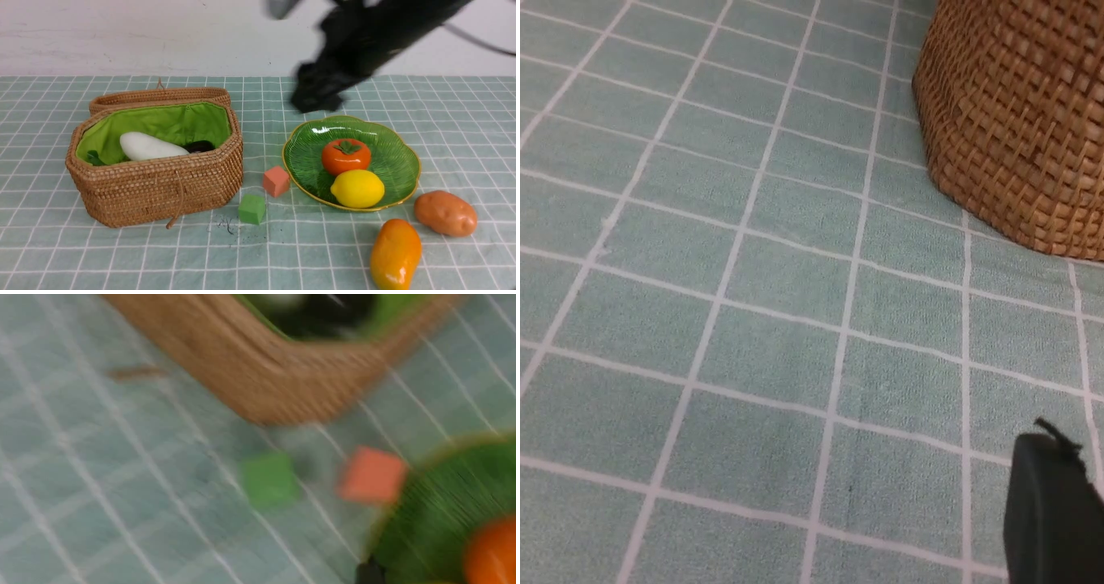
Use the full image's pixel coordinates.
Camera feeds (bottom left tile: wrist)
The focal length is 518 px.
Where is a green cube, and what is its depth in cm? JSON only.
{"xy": [269, 479], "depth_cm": 36.7}
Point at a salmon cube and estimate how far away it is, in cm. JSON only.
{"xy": [373, 475], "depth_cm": 37.9}
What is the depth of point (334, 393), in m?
0.347
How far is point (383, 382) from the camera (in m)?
0.445
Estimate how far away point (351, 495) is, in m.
0.386
